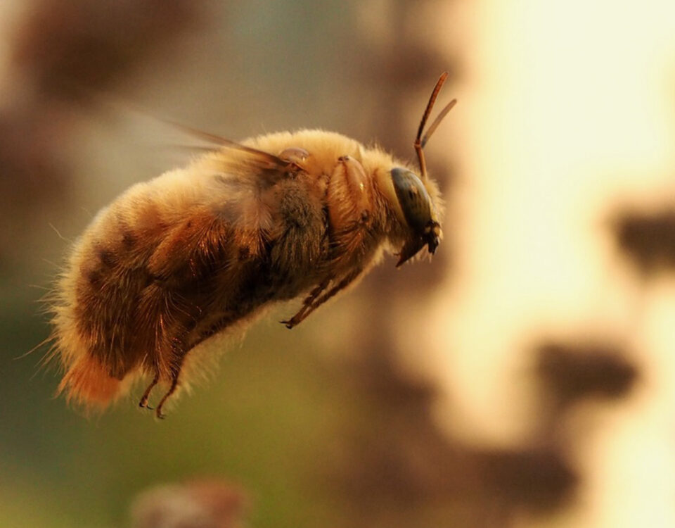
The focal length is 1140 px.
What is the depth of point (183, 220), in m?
0.058
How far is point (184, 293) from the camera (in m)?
0.060
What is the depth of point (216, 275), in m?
0.059
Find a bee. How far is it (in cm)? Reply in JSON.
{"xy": [230, 250], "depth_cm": 5.9}
